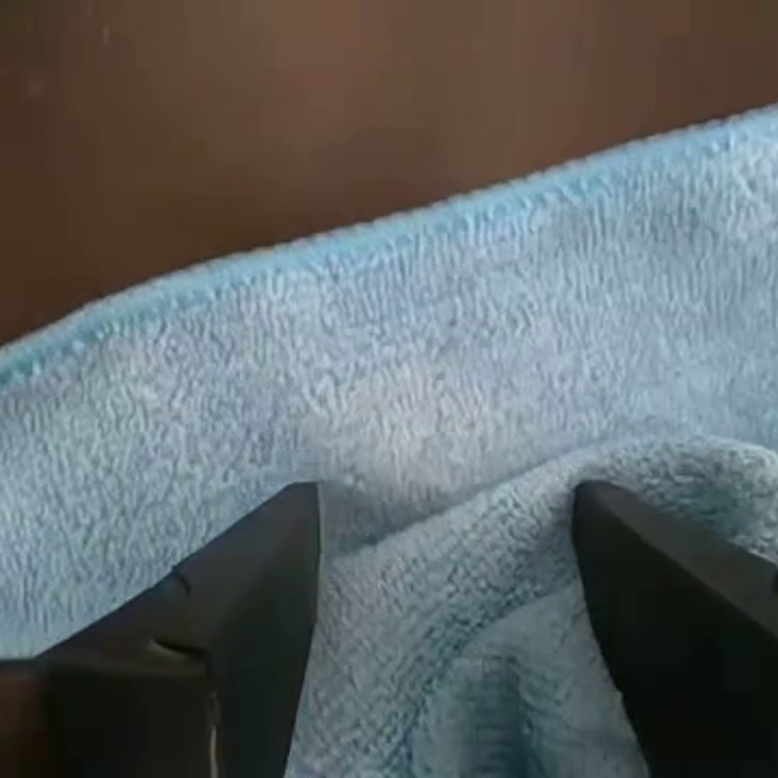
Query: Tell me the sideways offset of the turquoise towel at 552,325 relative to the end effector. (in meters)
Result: 0.016 right
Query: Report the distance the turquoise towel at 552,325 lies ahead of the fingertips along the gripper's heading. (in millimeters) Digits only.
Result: 12
